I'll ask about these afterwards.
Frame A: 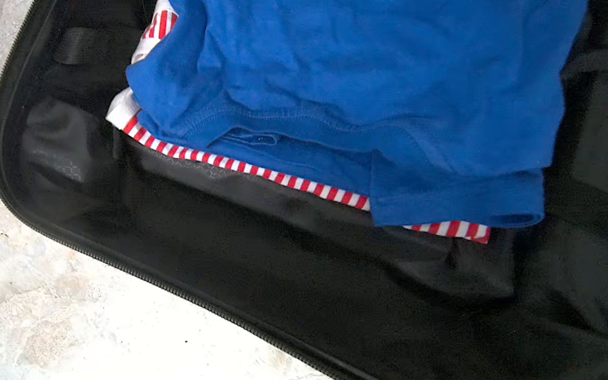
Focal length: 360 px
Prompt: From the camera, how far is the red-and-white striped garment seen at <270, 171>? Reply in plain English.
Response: The camera depth at the red-and-white striped garment seen at <270, 171> is 252 mm.

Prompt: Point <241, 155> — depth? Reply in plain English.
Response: In camera coordinates, point <241, 155> has a depth of 250 mm.

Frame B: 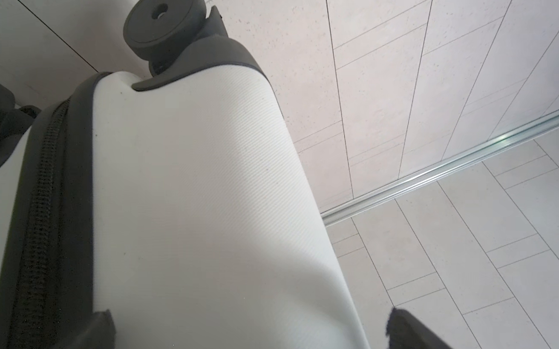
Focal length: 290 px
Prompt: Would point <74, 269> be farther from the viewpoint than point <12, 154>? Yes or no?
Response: No

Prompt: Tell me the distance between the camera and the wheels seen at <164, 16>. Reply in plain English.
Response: The camera depth at the wheels seen at <164, 16> is 172 mm.

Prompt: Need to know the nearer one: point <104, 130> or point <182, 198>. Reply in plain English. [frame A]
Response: Depth-wise, of point <104, 130> and point <182, 198>, the nearer is point <104, 130>.

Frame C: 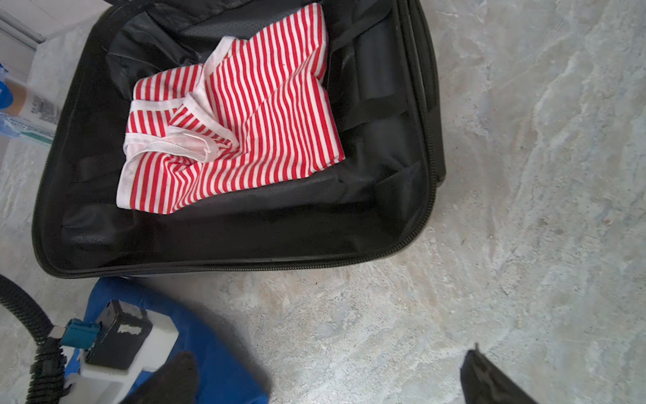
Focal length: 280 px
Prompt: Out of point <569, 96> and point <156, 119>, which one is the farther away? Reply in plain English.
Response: Of point <569, 96> and point <156, 119>, the more remote from the camera is point <156, 119>.

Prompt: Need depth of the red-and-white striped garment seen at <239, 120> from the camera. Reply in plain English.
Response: The red-and-white striped garment seen at <239, 120> sits 347 mm from the camera.

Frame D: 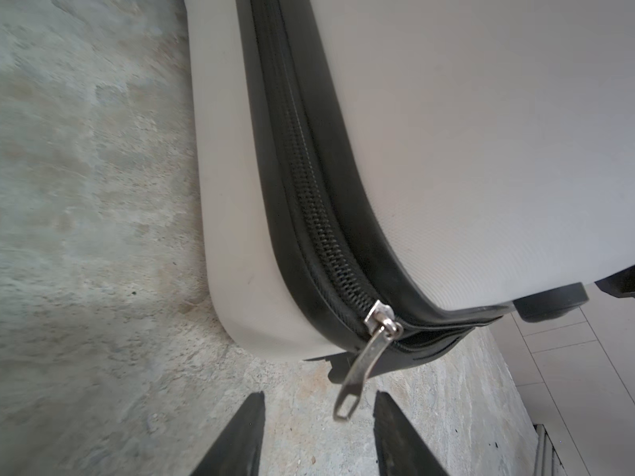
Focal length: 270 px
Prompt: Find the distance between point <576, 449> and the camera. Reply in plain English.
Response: The image puts point <576, 449> at a depth of 564 mm.

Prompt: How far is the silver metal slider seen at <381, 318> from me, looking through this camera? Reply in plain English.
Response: The silver metal slider seen at <381, 318> is at a depth of 88 mm.

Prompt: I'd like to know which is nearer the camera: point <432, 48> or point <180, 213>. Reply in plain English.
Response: Between point <180, 213> and point <432, 48>, the nearer to the camera turns out to be point <432, 48>.

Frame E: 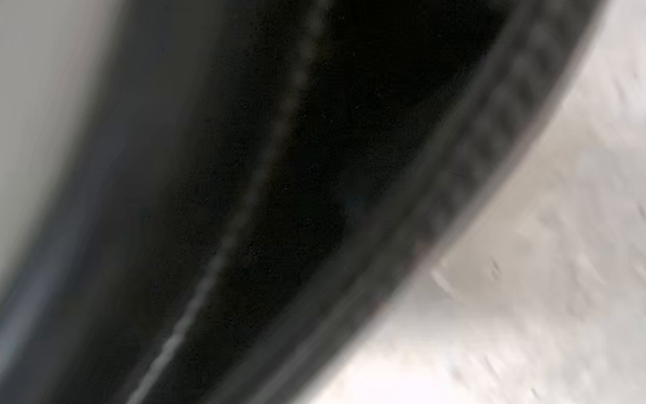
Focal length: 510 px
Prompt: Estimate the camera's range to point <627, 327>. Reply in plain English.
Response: The camera is separated from point <627, 327> by 117 mm.

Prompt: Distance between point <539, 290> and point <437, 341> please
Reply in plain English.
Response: From point <539, 290> to point <437, 341> it is 31 mm.

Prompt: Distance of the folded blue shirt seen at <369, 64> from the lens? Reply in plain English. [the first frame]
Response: Looking through the camera, the folded blue shirt seen at <369, 64> is about 258 mm away.

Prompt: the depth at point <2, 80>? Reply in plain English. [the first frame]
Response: Measured from the camera, point <2, 80> is 184 mm away.

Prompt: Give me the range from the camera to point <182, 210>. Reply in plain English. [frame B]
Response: The distance between the camera and point <182, 210> comes out to 107 mm.

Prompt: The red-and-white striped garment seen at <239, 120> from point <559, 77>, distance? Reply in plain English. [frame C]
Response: The vector from the red-and-white striped garment seen at <239, 120> to point <559, 77> has a length of 338 mm.

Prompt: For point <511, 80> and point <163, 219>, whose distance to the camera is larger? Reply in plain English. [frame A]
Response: For point <511, 80> versus point <163, 219>, the deeper object is point <163, 219>.

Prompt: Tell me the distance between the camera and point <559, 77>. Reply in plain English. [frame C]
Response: Point <559, 77> is at a depth of 265 mm.

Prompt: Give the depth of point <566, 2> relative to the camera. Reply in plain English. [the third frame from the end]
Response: The estimated depth of point <566, 2> from the camera is 279 mm.

